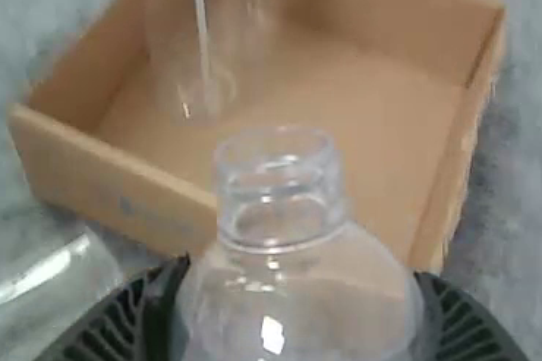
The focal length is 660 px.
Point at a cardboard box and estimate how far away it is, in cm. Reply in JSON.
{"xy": [388, 50], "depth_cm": 34.5}
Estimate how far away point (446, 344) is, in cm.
10.3
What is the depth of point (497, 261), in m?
0.28
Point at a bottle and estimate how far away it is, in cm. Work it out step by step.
Position in the image: (295, 341)
Endpoints: (173, 314), (422, 314)
Apparent size = 422 - 173 = 249 px
Physical size ≈ 4.3 cm
Distance from the camera = focal length · physical size / apparent size = 660 · 4.3 / 249 = 11.4 cm
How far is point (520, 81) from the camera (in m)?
0.35
